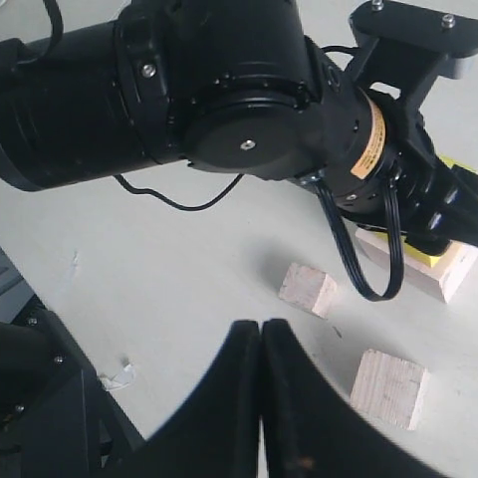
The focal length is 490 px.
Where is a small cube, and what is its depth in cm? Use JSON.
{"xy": [389, 387], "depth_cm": 40.1}
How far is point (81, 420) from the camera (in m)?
0.56
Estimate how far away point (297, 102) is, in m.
0.19
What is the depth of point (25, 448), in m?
0.57
